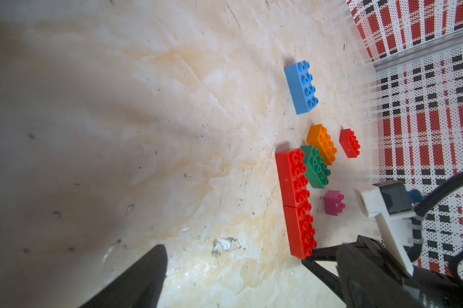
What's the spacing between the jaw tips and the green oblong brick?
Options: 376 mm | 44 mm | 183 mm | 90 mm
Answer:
183 mm
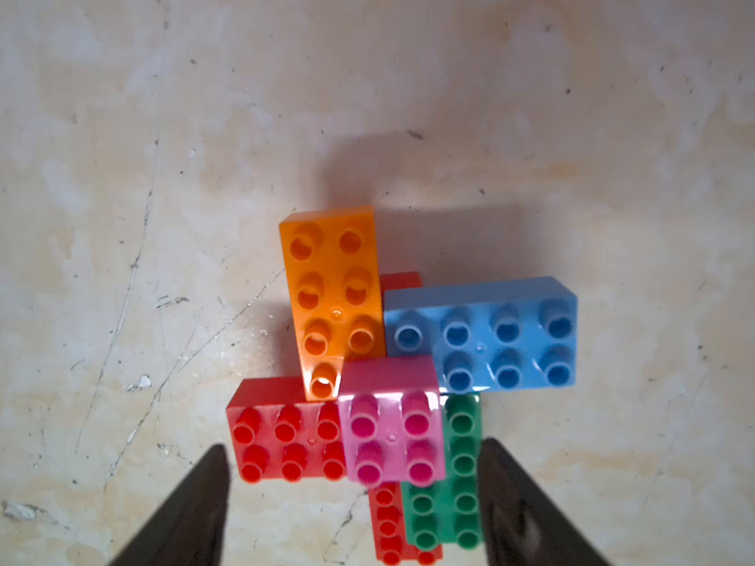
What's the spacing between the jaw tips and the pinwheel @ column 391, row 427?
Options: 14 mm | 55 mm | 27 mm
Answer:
27 mm
